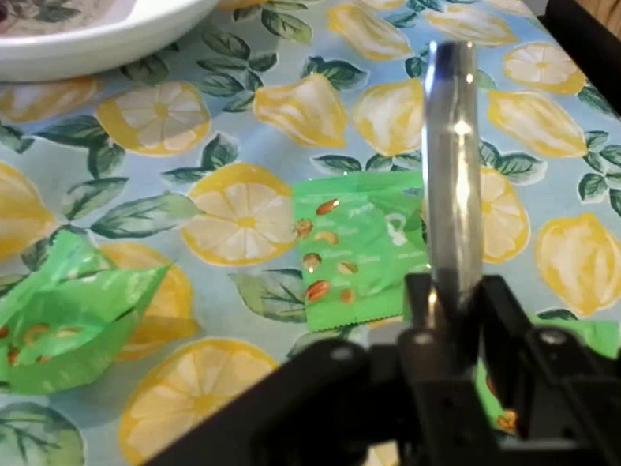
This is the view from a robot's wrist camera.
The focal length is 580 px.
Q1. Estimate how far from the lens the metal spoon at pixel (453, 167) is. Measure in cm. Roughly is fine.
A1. Approximately 16 cm

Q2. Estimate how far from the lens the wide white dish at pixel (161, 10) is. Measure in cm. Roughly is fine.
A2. Approximately 37 cm

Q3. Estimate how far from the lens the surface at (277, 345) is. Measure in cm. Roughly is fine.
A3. Approximately 31 cm

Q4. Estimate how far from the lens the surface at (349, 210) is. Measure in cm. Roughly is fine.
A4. Approximately 34 cm

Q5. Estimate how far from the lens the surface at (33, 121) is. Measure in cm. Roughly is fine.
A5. Approximately 39 cm

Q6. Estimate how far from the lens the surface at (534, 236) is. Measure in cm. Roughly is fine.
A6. Approximately 37 cm

